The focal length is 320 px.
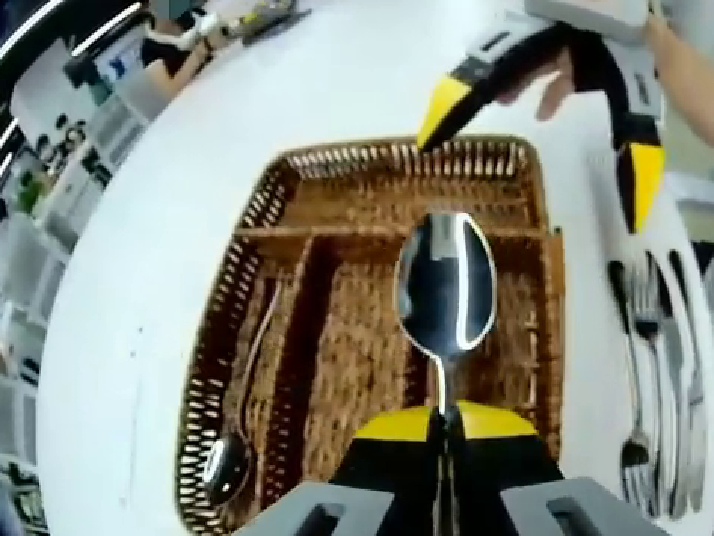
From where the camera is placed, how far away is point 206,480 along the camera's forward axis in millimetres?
193

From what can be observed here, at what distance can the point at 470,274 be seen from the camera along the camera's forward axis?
0.423ft

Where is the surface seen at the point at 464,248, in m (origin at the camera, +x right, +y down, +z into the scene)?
(0.046, -0.009, 0.132)

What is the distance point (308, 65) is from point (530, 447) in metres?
0.659

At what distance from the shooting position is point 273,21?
0.858 meters

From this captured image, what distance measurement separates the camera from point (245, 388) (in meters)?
0.240

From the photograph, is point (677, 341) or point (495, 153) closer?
point (677, 341)

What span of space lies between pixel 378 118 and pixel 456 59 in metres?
0.183

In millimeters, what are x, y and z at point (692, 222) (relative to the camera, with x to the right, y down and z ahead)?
(529, -79, 296)

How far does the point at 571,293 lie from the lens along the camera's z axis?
0.194 m

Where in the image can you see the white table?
[144,201]

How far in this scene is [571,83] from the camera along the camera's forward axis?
0.573ft

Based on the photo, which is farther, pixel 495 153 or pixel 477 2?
pixel 477 2

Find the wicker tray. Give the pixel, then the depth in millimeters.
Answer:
(264, 201), 299 millimeters

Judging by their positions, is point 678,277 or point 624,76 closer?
point 624,76

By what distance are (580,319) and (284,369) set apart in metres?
0.208

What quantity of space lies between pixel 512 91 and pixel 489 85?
0.036 metres

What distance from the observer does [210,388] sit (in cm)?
23.1

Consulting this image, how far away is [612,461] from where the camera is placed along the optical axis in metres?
0.129
